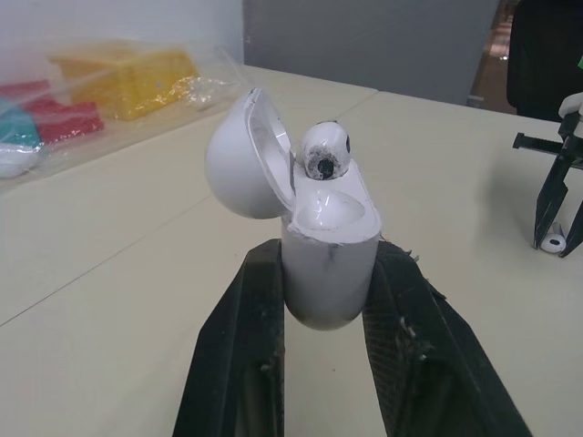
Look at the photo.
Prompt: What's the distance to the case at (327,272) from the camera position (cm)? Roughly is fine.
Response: Approx. 7cm

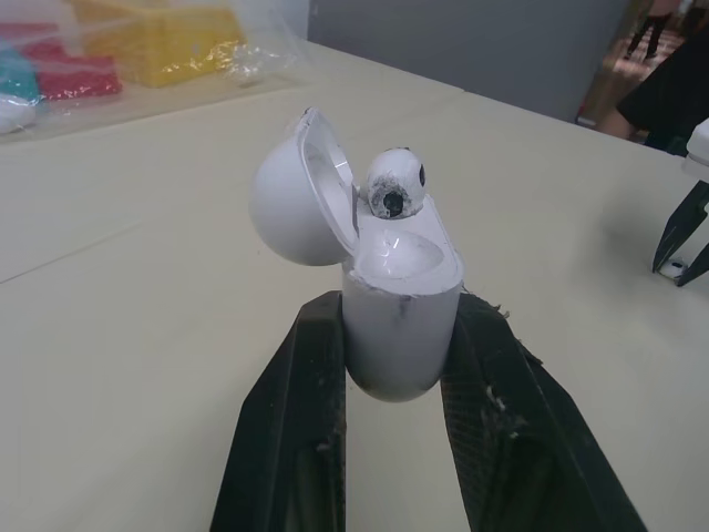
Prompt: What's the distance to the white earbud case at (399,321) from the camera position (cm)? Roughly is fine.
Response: Approx. 7cm

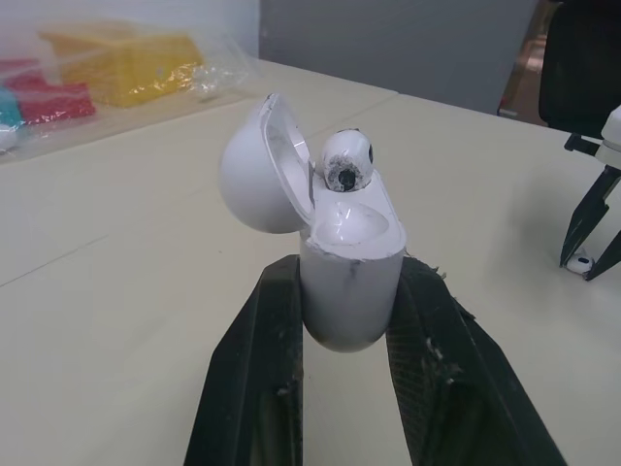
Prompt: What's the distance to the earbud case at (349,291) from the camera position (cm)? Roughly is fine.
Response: Approx. 7cm

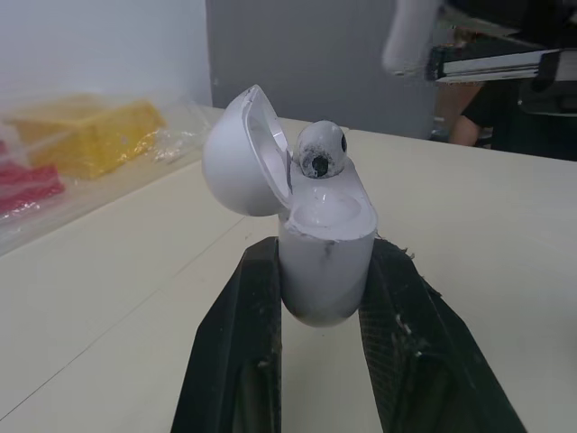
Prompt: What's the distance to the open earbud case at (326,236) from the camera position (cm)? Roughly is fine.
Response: Approx. 7cm

